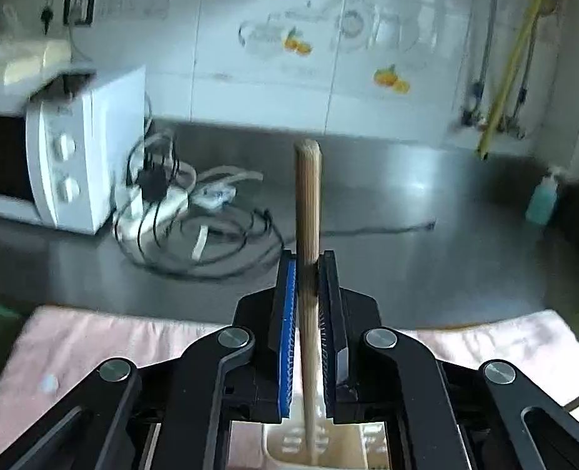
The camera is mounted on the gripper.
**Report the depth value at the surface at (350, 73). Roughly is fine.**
84 cm

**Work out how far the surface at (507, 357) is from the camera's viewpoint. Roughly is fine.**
46 cm

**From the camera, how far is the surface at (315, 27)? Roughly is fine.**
78 cm

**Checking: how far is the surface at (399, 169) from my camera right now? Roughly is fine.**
96 cm

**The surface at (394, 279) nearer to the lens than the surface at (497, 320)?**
No

